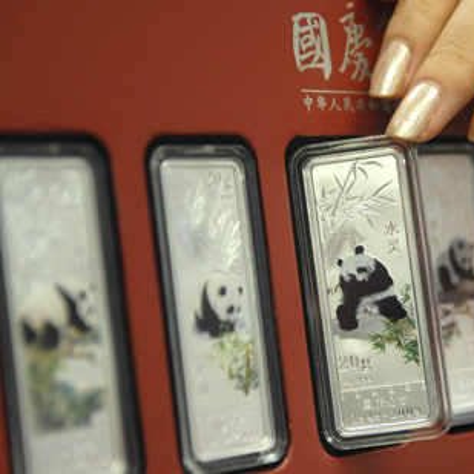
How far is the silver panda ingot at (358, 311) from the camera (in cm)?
37.2
